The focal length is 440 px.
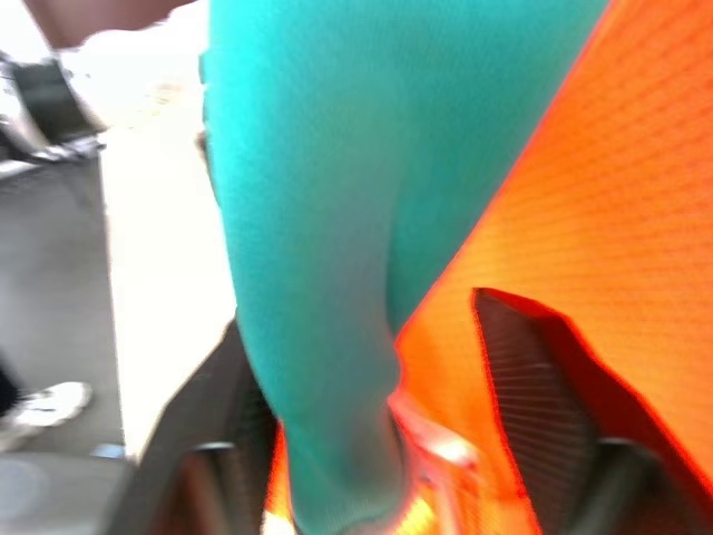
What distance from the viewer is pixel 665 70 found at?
11.0 centimetres

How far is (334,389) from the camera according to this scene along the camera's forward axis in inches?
2.68

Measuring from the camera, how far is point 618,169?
125mm

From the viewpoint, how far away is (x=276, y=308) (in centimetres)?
6.0

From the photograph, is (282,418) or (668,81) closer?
(282,418)

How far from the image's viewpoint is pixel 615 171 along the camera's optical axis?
0.412ft

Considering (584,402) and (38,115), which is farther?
(38,115)

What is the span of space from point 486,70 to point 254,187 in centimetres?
3.6

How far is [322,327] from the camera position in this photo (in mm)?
63

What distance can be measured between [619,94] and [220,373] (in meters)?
0.124

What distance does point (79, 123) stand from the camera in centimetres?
31.6

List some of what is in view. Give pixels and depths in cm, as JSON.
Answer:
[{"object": "teal padded strap", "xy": [301, 255], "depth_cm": 6.0}]

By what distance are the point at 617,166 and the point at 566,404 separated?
0.297 ft

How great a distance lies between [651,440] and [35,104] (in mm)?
373

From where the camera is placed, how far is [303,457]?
72mm

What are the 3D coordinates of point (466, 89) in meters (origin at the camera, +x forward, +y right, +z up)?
(0.062, 0.016, 0.025)

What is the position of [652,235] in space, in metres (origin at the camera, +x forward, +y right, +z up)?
(0.124, 0.086, 0.009)

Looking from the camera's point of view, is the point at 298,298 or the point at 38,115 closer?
the point at 298,298
